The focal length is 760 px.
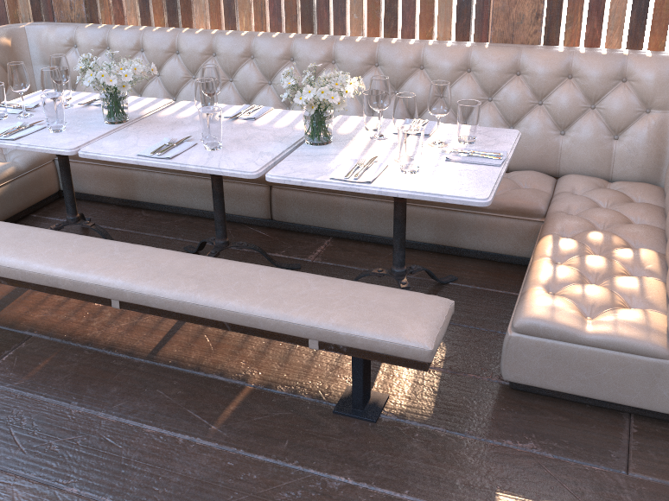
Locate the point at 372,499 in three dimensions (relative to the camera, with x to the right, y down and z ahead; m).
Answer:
(0.11, 0.71, 2.21)

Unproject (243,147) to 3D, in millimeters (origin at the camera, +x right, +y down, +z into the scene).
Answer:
(-357, -404, 2969)

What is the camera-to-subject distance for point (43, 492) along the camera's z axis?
2.24 m

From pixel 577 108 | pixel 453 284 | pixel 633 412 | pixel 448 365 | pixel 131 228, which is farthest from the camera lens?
pixel 131 228

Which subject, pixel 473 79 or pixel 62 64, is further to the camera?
pixel 473 79

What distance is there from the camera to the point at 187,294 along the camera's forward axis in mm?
2497

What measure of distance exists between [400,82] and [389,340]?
1979mm

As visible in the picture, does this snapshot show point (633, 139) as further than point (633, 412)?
Yes

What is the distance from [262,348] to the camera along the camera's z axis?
9.56 ft

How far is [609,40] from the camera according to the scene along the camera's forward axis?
12.1 ft

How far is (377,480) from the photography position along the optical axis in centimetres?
228

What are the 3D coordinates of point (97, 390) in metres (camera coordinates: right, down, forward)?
(-0.83, 0.49, 2.69)

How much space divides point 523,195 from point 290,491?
5.84 ft

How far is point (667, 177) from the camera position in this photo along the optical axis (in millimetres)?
3388

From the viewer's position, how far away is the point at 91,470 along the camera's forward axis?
2.33 metres

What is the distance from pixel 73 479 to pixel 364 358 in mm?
943

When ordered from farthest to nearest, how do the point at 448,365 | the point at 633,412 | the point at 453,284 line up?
1. the point at 453,284
2. the point at 448,365
3. the point at 633,412

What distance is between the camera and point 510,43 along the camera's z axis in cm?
384

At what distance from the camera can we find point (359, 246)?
12.1ft

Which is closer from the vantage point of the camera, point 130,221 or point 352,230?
point 352,230

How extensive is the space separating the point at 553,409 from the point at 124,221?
2.42m

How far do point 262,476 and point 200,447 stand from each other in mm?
245

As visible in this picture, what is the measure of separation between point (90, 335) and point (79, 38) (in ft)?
7.45
